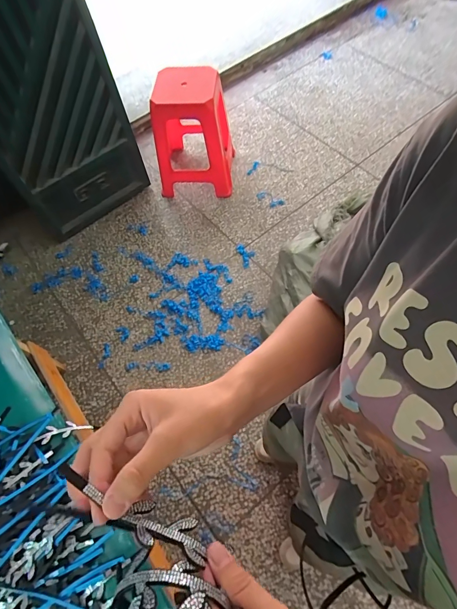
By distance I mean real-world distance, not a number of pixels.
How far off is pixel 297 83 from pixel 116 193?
1363 millimetres

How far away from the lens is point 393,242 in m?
0.245

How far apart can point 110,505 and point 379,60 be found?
279.7 cm

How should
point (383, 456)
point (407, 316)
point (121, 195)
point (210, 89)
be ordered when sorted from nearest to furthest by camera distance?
point (407, 316)
point (383, 456)
point (210, 89)
point (121, 195)

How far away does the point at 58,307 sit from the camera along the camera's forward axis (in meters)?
1.457

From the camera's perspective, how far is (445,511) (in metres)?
0.204

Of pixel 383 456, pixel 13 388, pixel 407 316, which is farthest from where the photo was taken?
pixel 13 388

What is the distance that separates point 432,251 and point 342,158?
1.824m

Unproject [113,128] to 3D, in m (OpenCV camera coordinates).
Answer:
(-0.475, -0.729, 1.439)

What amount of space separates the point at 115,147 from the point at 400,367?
1.565m

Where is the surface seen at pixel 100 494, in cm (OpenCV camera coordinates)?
(-7.9, 11.8, 21.7)

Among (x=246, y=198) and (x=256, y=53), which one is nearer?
(x=246, y=198)

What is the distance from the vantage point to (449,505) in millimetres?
204

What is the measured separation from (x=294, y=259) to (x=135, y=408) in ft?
3.468

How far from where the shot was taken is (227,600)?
19.0cm

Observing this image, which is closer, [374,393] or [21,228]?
[374,393]

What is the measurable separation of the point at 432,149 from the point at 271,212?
1490 millimetres

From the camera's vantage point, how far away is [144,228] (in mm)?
1616

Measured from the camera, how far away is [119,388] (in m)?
1.309

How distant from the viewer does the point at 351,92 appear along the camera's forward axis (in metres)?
2.061

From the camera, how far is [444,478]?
0.212 meters

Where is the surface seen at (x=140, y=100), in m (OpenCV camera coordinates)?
(-0.481, -1.112, 1.902)

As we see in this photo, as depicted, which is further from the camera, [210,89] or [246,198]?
[246,198]
